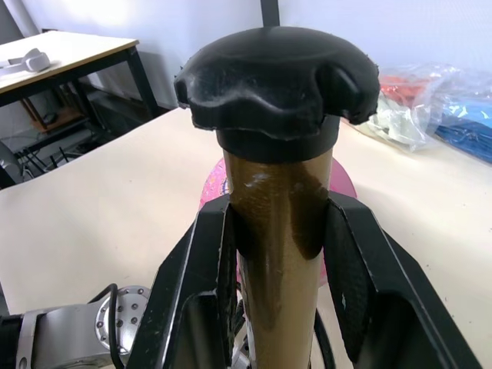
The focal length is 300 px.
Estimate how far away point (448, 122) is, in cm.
49.4
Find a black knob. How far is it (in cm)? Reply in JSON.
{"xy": [272, 86], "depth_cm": 5.9}
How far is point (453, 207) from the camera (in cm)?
40.9
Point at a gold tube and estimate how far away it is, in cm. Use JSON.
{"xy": [277, 199], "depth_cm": 7.4}
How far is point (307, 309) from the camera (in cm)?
10.6
